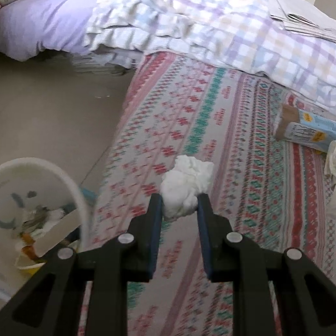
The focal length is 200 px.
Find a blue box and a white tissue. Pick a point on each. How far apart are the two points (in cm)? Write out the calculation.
Blue box: at (310, 131), depth: about 25.0 cm
White tissue: at (185, 184), depth: about 12.2 cm
Gap in the image plane: about 19.7 cm
Depth gap = 25.0 - 12.2 = 12.8 cm
Total distance = sqrt(gap in the image plane^2 + depth gap^2) = sqrt(19.7^2 + 12.8^2) = 23.5 cm
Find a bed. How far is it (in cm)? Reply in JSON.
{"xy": [264, 206], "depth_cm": 21.6}
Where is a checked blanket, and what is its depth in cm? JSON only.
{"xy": [219, 28], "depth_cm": 32.4}
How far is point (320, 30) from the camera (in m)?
0.26
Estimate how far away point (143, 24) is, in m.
0.34
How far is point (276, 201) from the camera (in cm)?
22.2
